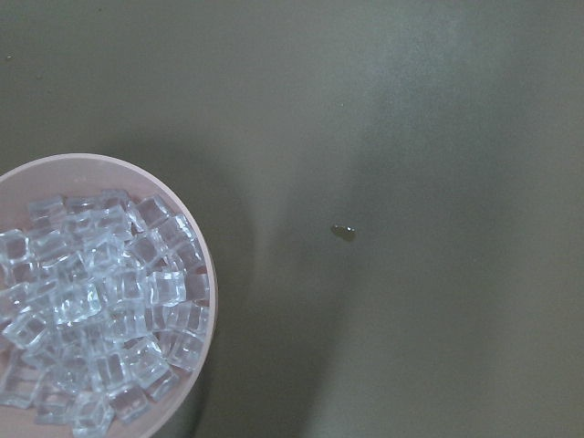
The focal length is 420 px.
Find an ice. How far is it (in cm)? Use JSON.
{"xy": [129, 401], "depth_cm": 30.0}
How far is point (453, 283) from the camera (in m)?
0.344
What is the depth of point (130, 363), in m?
0.300
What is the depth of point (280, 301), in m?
0.353
